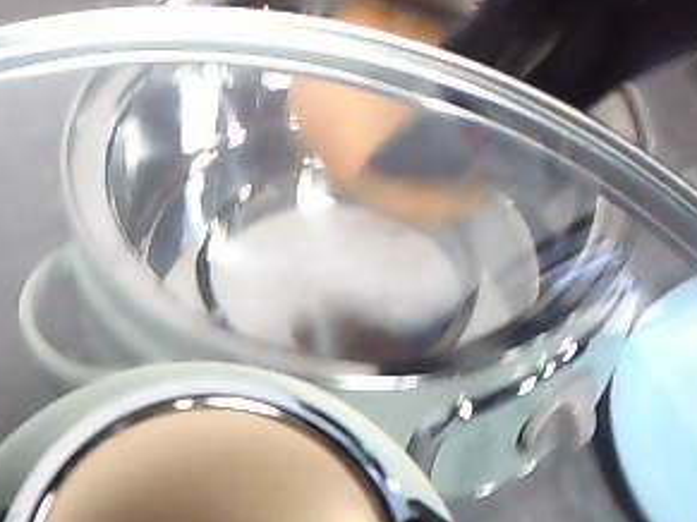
> How far away does the spot at (305,492) sit from the point where this was shot (centimeters)?
10.8
> Checking: how far is the spot at (255,379) from the spot at (688,393) (centimeters)?
46.1
> distance camera the spot at (667,20)
Answer in centimeters.
29.4
> How far away does the spot at (255,379) sit from the point where this was shot (centimeters)?
11.6
